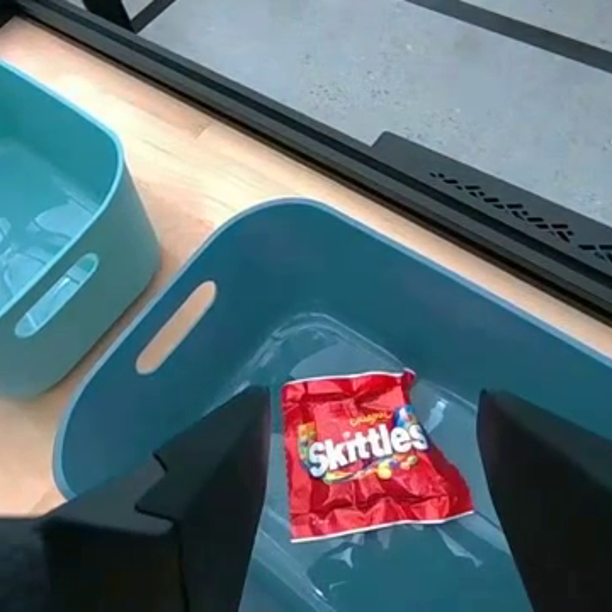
check: width of the packet near x=374, y=478 < 0.042 m? Reply YES or NO.
Answer: NO.
Work out how far the packet near x=374, y=478 is from the camera's viewpoint. (Unit: meters)
Answer: 0.236 m.
